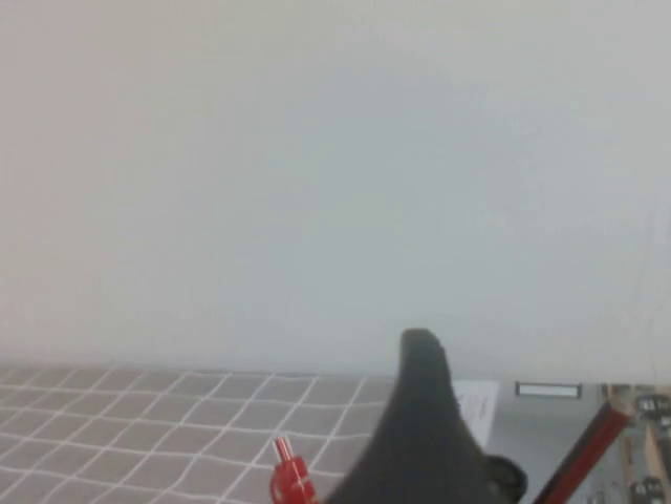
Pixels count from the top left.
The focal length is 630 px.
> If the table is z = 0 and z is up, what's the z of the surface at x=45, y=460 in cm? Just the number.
0.0
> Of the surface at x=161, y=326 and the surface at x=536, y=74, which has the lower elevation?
surface at x=161, y=326
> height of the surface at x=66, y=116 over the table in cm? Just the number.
25.5
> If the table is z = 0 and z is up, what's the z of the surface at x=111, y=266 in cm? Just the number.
10.8
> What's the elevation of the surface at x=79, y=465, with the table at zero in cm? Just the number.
0.0
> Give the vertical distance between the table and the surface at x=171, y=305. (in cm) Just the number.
6.4
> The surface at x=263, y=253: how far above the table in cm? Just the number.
11.2
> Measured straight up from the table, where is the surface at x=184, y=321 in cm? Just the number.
4.7
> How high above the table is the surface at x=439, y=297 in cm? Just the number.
6.5
